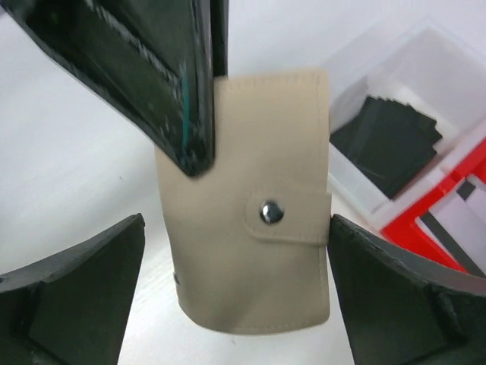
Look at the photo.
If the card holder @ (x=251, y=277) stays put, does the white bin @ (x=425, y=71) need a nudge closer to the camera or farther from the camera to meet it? closer
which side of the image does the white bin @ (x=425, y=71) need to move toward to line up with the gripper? left
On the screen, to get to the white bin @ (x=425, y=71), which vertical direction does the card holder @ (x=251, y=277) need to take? up
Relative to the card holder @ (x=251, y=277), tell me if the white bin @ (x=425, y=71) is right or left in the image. right
